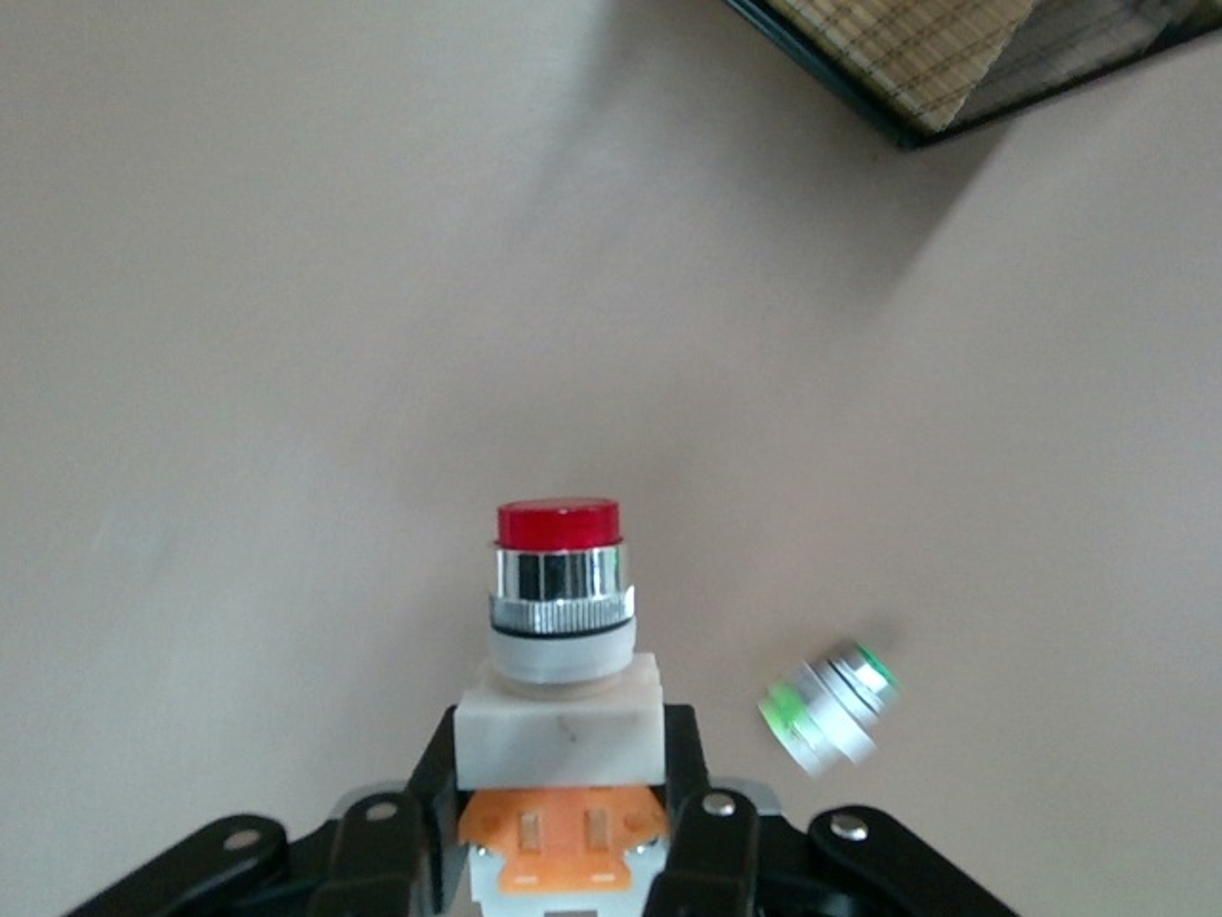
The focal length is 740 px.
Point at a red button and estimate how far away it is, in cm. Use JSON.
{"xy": [566, 524], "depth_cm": 13.7}
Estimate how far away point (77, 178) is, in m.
0.300
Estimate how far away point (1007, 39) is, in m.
0.297
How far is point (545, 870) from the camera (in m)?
0.132
